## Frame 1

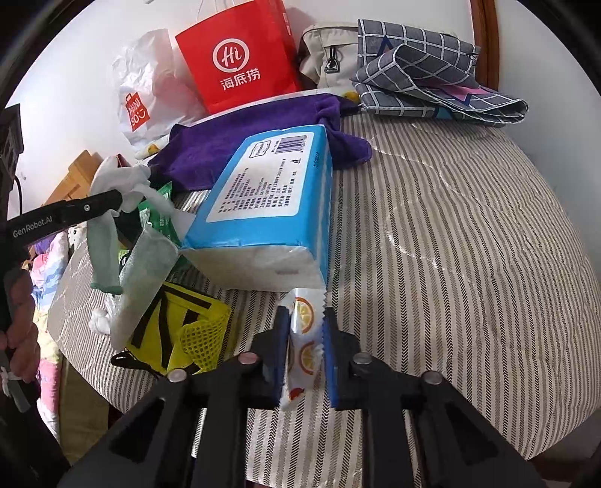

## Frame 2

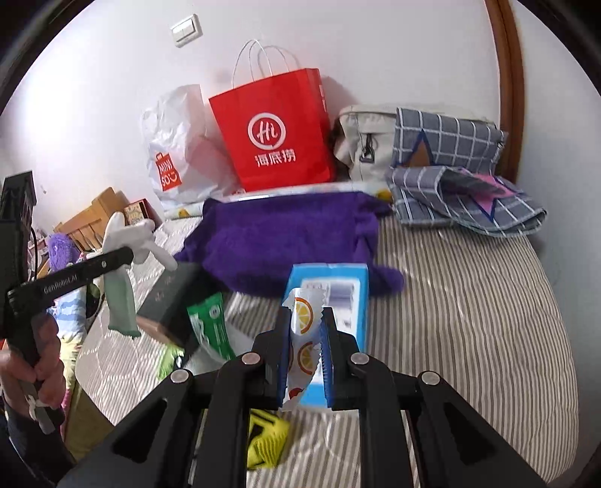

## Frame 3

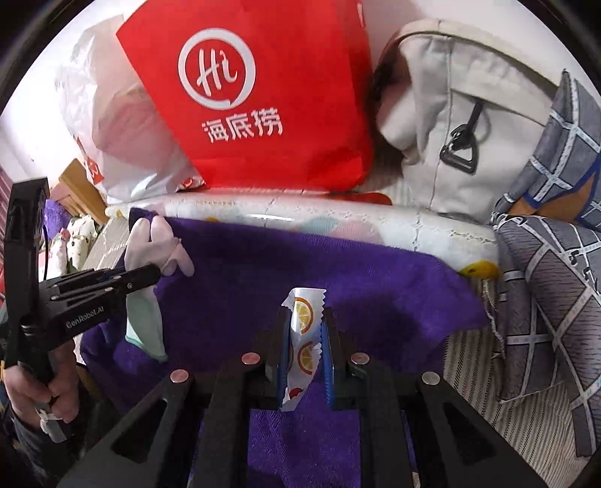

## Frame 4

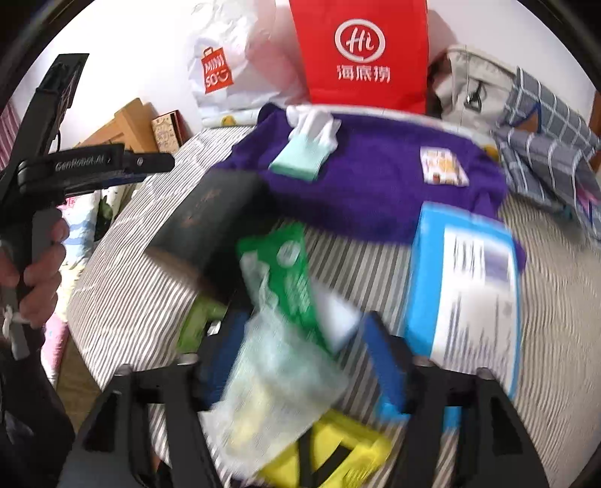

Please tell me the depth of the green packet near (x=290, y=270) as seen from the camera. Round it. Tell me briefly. Estimated at 17 centimetres.
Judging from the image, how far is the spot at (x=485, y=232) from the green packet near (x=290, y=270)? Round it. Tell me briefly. About 16 centimetres, straight-line.
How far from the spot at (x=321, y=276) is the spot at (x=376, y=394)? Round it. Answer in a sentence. That's roughly 11 centimetres.
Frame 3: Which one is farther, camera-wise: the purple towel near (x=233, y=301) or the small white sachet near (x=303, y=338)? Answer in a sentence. That's the purple towel.
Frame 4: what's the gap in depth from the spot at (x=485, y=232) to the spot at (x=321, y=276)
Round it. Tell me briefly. 7 centimetres, approximately.
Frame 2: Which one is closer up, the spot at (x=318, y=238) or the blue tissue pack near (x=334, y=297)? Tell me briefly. Closer: the blue tissue pack near (x=334, y=297)
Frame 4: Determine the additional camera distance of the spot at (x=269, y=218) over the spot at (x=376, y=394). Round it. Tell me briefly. Something like 9 centimetres.
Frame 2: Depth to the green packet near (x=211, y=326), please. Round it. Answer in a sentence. It's roughly 26 centimetres from the lens.
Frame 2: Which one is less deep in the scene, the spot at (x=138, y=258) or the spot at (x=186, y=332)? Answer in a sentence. The spot at (x=138, y=258) sits closer.
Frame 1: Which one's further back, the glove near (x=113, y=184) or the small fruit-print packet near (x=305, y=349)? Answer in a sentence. The farther one is the glove.
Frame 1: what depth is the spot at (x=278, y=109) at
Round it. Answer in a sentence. The spot at (x=278, y=109) sits about 36 centimetres away.
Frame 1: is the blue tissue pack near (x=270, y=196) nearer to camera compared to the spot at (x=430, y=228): yes
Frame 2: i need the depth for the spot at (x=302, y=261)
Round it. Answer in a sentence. The depth is 35 centimetres.
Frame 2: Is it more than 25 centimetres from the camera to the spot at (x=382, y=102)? yes
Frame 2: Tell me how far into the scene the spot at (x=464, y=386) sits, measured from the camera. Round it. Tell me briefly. Estimated at 17 centimetres.
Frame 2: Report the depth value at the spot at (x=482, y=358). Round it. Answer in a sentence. It's 19 centimetres away.
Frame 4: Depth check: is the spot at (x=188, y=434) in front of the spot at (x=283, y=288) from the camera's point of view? yes
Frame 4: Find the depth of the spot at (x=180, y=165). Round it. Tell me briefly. Around 39 centimetres.
